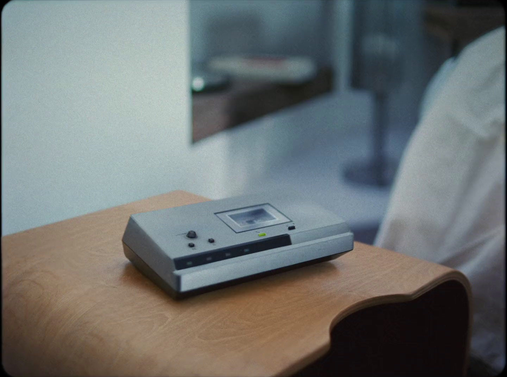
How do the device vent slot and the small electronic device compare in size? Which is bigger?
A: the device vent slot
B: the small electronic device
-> B
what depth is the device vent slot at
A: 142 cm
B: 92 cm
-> B
